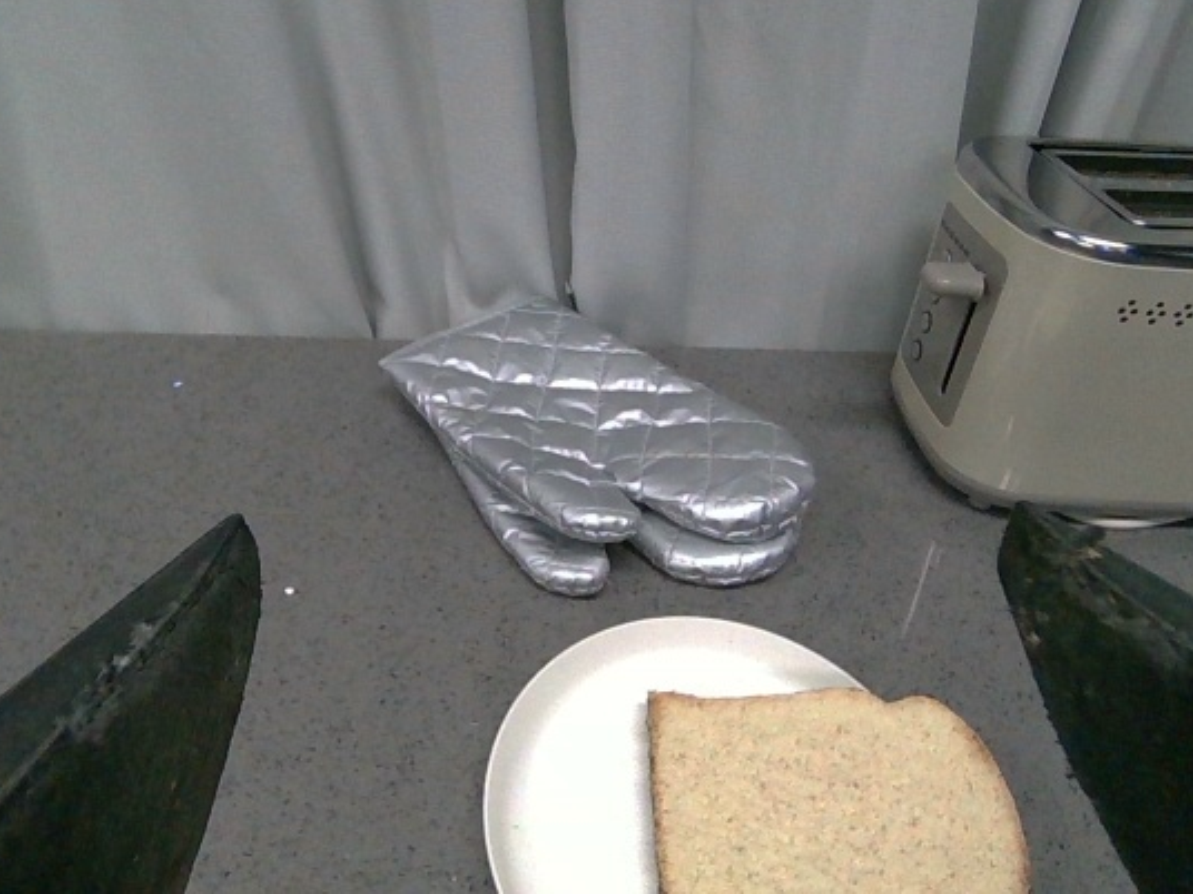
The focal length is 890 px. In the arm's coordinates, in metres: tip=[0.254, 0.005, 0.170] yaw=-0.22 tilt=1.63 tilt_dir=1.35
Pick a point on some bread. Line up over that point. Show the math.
Bread: at (826, 795)
Going straight down, the gripper lands: below the image
Error right in the image ≈ 0.114 m
Error up in the image ≈ 0.158 m
Image right, in the arm's axes = (cos(yaw), sin(yaw)) = (cos(-0.22), sin(-0.22)) = (0.976, -0.218)
Image up, in the arm's axes = (-sin(yaw), cos(yaw)) = (0.218, 0.976)
Move = error right × image right + error up × image up = 0.114 × (0.976, -0.218) + 0.158 × (0.218, 0.976) = (0.146, 0.129) m
New position = tip + move = (0.254, 0.005) + (0.146, 0.129) = (0.400, 0.134) m
Length of the move = √(0.146² + 0.129²) = 0.195 m
Lined up before the move (within 0.02 m)? 0.195 ≥ 0.02, so no
